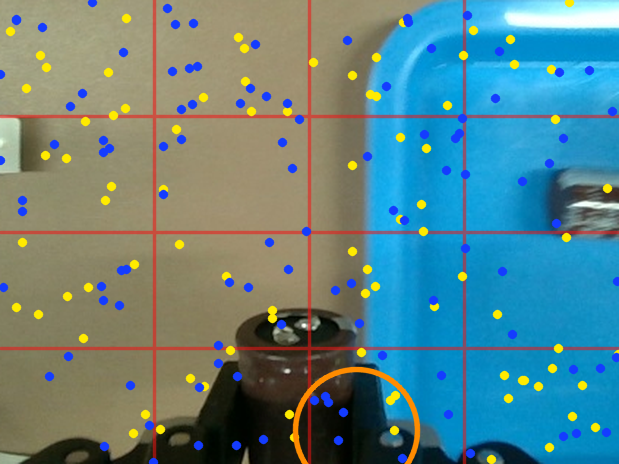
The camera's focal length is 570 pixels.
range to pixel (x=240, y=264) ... 27.2 centimetres
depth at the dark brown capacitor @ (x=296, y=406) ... 13.2 centimetres
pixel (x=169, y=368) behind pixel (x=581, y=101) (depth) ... 4.4 centimetres
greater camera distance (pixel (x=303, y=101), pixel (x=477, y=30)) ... pixel (x=303, y=101)
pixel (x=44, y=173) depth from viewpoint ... 26.6 centimetres
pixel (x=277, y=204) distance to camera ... 26.4 centimetres
